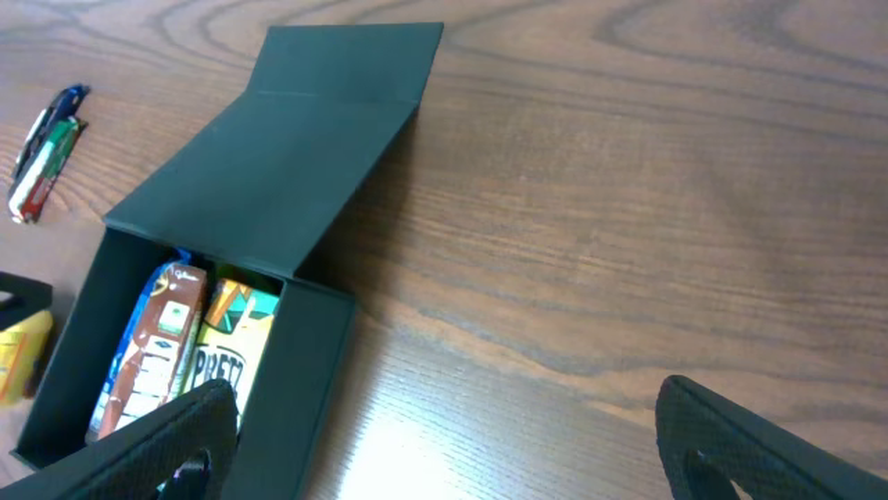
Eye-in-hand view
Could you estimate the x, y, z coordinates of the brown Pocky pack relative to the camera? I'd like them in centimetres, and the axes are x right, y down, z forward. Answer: -20.1, 9.1, 30.8
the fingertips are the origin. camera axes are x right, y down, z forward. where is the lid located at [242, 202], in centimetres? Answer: -14.6, -6.9, 23.6
